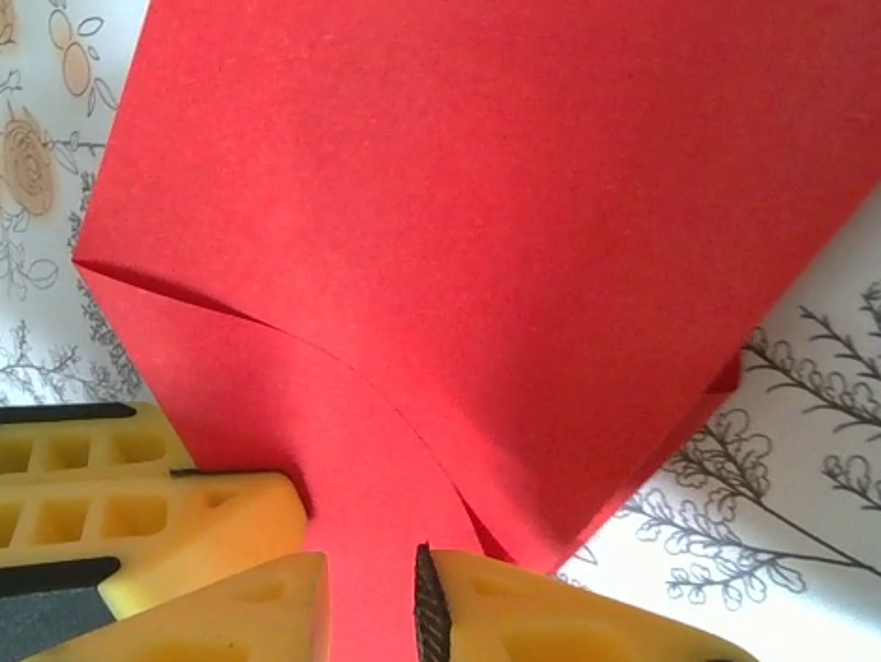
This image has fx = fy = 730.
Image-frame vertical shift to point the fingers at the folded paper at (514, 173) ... up
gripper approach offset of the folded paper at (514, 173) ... 0.8 inches
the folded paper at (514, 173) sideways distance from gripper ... 0.7 inches right
